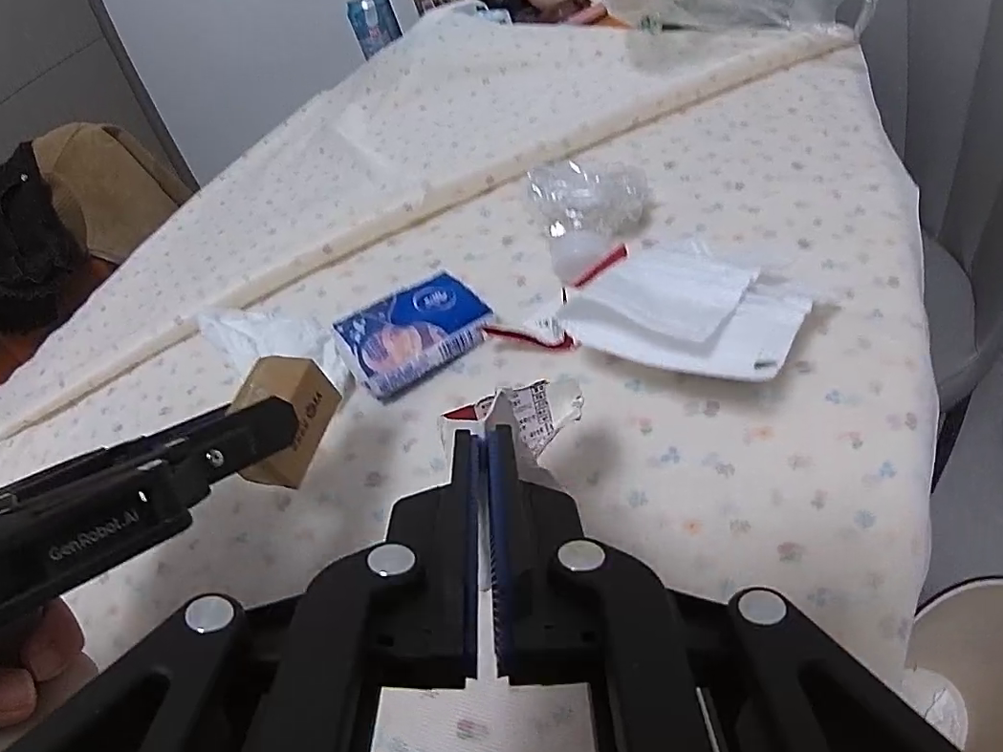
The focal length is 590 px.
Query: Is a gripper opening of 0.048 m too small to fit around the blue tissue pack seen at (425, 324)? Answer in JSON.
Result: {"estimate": true}
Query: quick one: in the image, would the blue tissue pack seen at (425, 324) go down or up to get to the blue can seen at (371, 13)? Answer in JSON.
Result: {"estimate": "up"}
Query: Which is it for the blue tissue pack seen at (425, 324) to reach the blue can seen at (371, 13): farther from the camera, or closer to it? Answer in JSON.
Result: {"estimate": "farther"}
